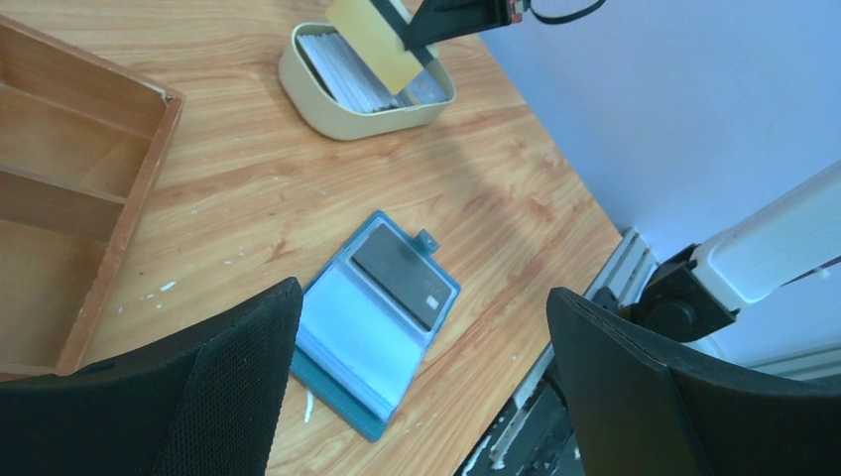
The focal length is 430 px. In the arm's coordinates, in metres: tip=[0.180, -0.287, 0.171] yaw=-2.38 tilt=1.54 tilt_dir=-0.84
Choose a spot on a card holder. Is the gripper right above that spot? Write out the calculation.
Card holder: at (381, 295)
Going straight down, the gripper lands at: (270, 405)
Error right in the picture ≈ 0.059 m
Error up in the picture ≈ 0.090 m
Picture right, in the arm's axes = (cos(yaw), sin(yaw)) = (cos(-2.38), sin(-2.38)) = (-0.724, -0.690)
Picture up, in the arm's axes = (-sin(yaw), cos(yaw)) = (0.690, -0.724)
Move = error right × picture right + error up × picture up = 0.059 × (-0.724, -0.690) + 0.090 × (0.690, -0.724) = (0.019, -0.106) m
New position = tip + move = (0.180, -0.287) + (0.019, -0.106) = (0.199, -0.393) m
Distance to move = √(0.019² + (-0.106)²) = 0.108 m
Lined up (within 0.02 m)? 0.108 ≥ 0.02, so no
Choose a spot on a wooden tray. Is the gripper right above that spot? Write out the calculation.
Wooden tray: at (88, 116)
Going straight down, the gripper lands at: (270, 405)
Error right in the picture ≈ -0.155 m
Error up in the picture ≈ 0.141 m
Picture right, in the arm's axes = (cos(yaw), sin(yaw)) = (cos(-2.38), sin(-2.38)) = (-0.724, -0.690)
Picture up, in the arm's axes = (-sin(yaw), cos(yaw)) = (0.690, -0.724)
Move = error right × picture right + error up × picture up = -0.155 × (-0.724, -0.690) + 0.141 × (0.690, -0.724) = (0.210, 0.005) m
New position = tip + move = (0.180, -0.287) + (0.210, 0.005) = (0.390, -0.282) m
Distance to move = √(0.210² + 0.005²) = 0.210 m
Lined up (within 0.02 m)? 0.210 ≥ 0.02, so no
